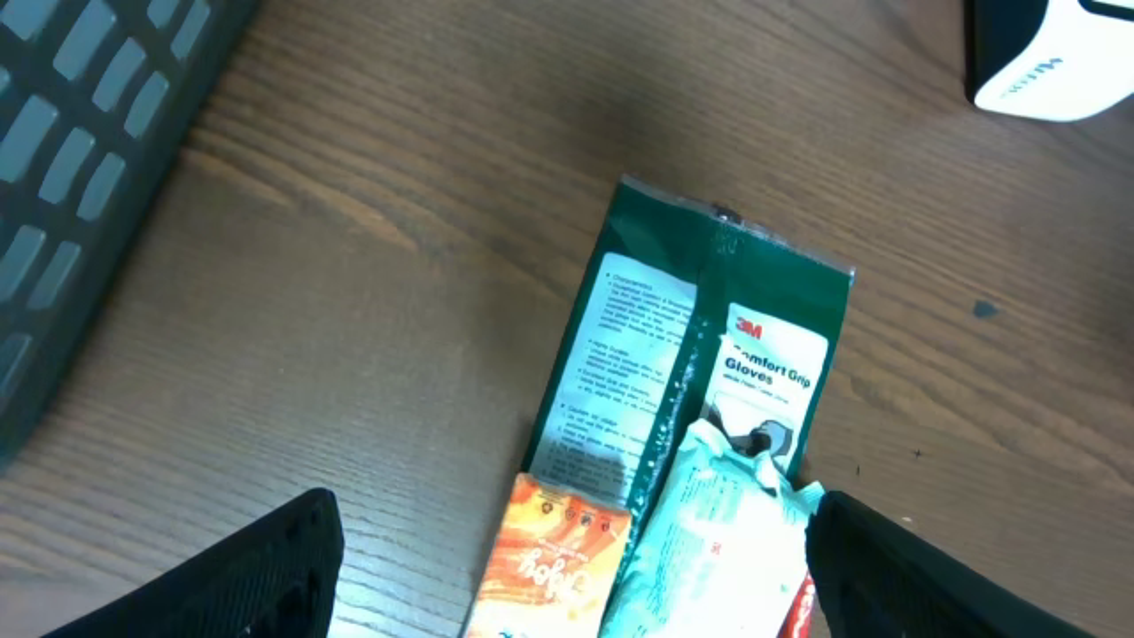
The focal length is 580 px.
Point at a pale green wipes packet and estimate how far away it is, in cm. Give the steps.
Position in the image: (714, 576)
Edge pixels: (646, 525), (795, 591)
Size in pixels = √((795 - 646)² + (591 - 525)²) = 163 px
Actual size ≈ 7.3 cm
Depth = focal length × actual size / size in pixels = 580 × 7.3 / 163 = 26.0 cm
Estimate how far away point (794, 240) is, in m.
0.315
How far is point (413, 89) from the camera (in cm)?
28.9
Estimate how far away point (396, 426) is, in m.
0.266
